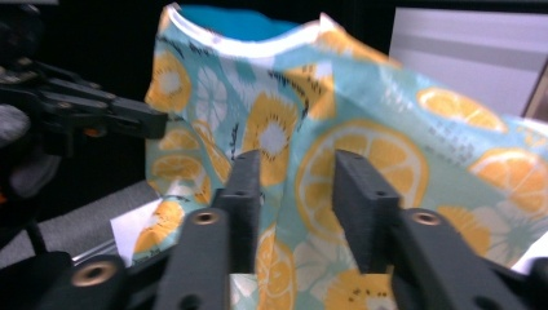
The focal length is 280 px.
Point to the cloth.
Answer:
(361, 110)

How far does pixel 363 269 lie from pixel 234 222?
3.9 cm

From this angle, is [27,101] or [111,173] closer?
[27,101]

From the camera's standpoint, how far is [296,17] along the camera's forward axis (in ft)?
4.199

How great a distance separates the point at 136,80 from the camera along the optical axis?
3.617 ft

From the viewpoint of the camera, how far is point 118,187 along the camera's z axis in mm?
1307

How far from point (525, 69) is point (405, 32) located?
0.557 metres

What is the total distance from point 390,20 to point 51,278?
1403 mm

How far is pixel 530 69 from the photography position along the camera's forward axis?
111.1 centimetres

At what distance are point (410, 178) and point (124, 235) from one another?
1.210 feet

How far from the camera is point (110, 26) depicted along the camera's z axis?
97.1 centimetres

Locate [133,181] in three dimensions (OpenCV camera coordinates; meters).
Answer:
(-0.667, 0.128, 1.337)

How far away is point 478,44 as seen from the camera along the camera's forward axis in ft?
3.996

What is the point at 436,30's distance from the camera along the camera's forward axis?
133.5cm

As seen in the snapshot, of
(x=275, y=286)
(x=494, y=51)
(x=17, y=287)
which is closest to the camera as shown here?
(x=275, y=286)

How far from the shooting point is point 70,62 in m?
0.950

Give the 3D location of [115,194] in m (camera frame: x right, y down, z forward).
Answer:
(-0.816, 0.205, 1.447)

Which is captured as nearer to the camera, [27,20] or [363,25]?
[27,20]
